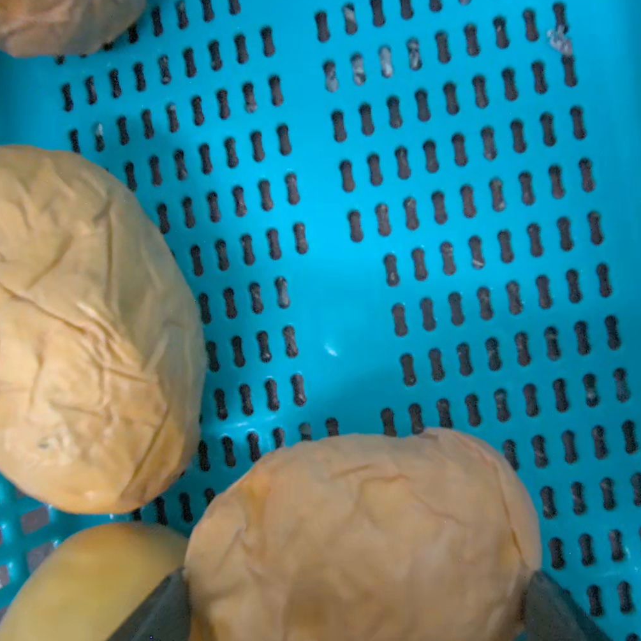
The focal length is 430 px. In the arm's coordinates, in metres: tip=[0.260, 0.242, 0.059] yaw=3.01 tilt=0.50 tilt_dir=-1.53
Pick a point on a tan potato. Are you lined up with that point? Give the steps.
Tan potato: pixel (347, 523)
Where the gripper would land: (356, 595)
Gap right in the picture ≈ -0.001 m
Gap up in the picture ≈ 0.017 m
Picture right, in the arm's axes = (cos(yaw), sin(yaw)) = (cos(3.01), sin(3.01)) = (-0.991, 0.131)
Picture up, in the arm's axes = (-sin(yaw), cos(yaw)) = (-0.131, -0.991)
Move = gap right × picture right + gap up × picture up = -0.001 × (-0.991, 0.131) + 0.017 × (-0.131, -0.991) = (-0.001, -0.017) m
New position = tip + move = (0.260, 0.242) + (-0.001, -0.017) = (0.259, 0.225) m
Length of the move = √((-0.001)² + (-0.017)²) = 0.017 m
Lined up (within 0.02 m)? 0.017 < 0.02, so yes
